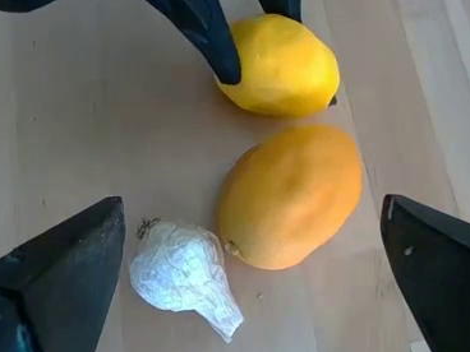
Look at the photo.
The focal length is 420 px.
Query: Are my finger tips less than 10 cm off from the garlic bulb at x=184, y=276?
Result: yep
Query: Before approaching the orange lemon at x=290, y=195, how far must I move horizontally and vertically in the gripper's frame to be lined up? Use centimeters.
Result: Move the gripper 2.2 cm right and 2.4 cm down.
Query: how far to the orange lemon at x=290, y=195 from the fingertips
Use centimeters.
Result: About 6.7 cm straight-line.
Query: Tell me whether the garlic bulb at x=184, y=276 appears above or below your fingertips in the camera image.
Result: The garlic bulb at x=184, y=276 appears below the fingertips in the camera image.
